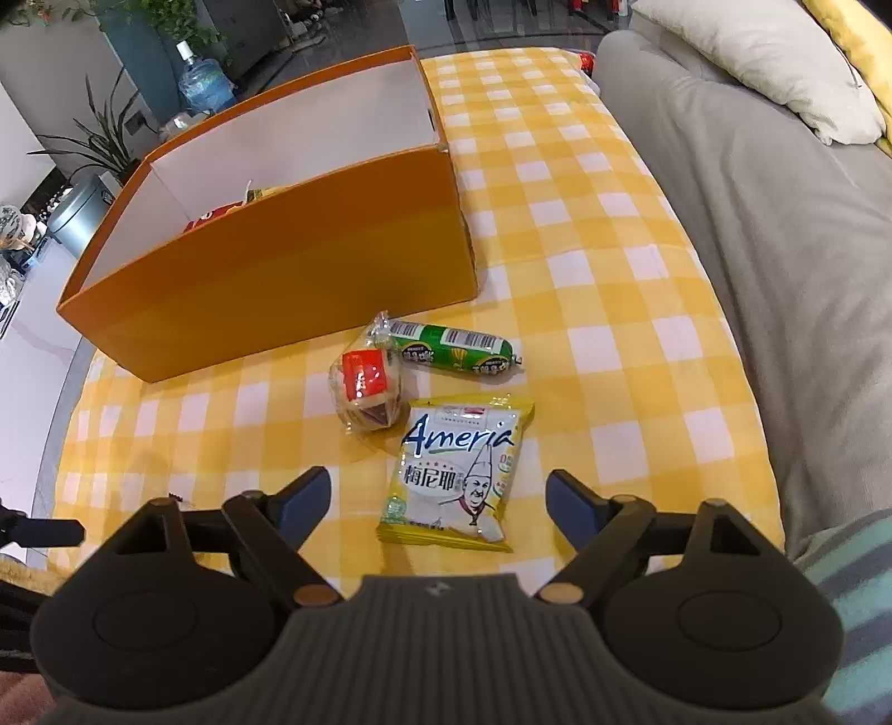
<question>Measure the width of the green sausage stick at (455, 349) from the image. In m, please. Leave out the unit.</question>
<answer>0.024</answer>
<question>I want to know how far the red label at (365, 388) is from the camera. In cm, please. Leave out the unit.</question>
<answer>20.6</answer>
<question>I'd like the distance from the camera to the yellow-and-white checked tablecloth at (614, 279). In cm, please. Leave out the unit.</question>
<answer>25.6</answer>
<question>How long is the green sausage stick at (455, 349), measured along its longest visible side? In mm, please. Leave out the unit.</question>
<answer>72</answer>
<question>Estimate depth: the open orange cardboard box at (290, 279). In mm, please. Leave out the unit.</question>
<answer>232</answer>
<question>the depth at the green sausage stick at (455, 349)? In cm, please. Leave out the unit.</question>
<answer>23.1</answer>
